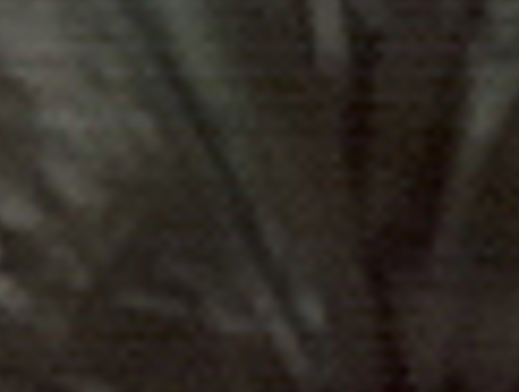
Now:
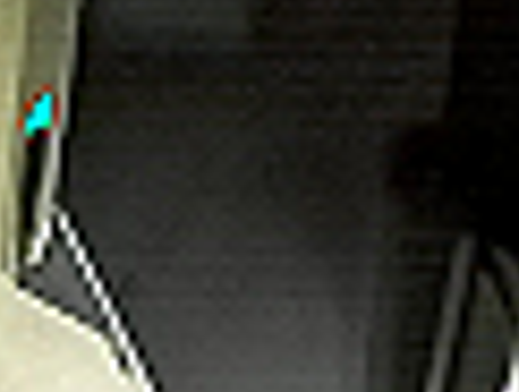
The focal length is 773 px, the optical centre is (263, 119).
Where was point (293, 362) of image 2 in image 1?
out of view
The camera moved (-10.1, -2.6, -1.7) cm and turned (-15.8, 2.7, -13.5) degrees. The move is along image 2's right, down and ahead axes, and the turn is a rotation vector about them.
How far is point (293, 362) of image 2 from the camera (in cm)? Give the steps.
Match in image 1: out of view, so can't triangulate
Depth ≈ 44.0 cm
